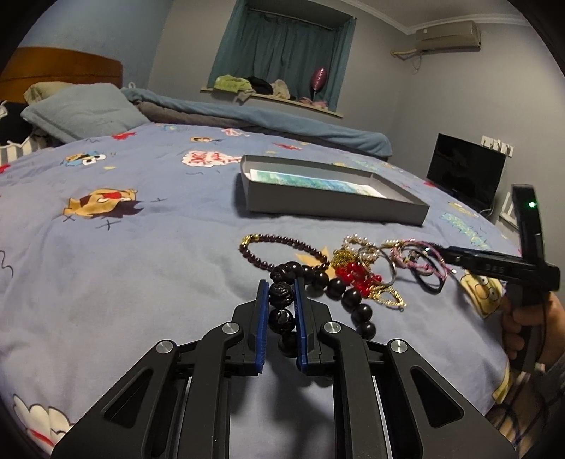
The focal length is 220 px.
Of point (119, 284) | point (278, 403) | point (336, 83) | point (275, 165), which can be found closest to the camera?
point (278, 403)

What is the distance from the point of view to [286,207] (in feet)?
0.827

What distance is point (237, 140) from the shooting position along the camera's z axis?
771mm

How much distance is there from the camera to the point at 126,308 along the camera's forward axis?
9.7 centimetres

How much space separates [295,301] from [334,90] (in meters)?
2.714

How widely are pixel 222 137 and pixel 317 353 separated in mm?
848

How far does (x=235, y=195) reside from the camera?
11.52 inches

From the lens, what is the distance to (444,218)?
40.1 centimetres

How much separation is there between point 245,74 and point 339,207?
2.958 meters

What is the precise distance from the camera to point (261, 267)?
0.164 m

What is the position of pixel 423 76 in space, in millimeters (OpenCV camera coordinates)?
(1612, -1811, 1598)

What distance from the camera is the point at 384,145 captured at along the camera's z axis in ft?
4.199

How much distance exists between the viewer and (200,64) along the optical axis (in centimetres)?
169.5

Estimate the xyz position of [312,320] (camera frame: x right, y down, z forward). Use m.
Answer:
(0.012, 0.034, 0.081)

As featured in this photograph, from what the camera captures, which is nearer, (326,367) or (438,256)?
(326,367)

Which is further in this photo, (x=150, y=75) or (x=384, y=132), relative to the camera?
(x=384, y=132)

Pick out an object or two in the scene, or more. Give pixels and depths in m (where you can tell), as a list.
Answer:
- black bead bracelet [348, 298]
- bed [141, 282]: 0.116 m

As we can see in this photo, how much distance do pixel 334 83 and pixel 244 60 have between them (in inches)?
48.34
